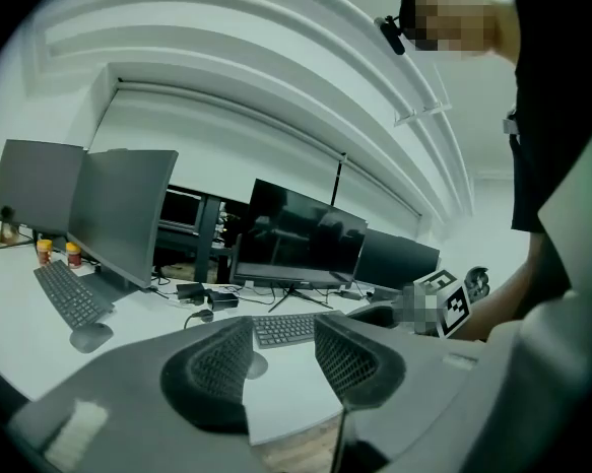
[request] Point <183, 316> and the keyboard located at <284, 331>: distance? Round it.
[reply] approximately 31 cm
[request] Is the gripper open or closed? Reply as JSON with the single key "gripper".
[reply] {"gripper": "open"}
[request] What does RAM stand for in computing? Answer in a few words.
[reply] Random access memory
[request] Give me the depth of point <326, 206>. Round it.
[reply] approximately 65 cm
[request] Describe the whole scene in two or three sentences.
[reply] A gripper with two dark, textured fingers reaches over a white desk in an office-like room. On the desk are several dark monitors, keyboards, mice, cables and a couple of small containers. A person in dark clothing stands at the right, with their face blurred, next to a black-and-white square marker.
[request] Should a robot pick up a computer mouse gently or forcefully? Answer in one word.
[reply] Gently
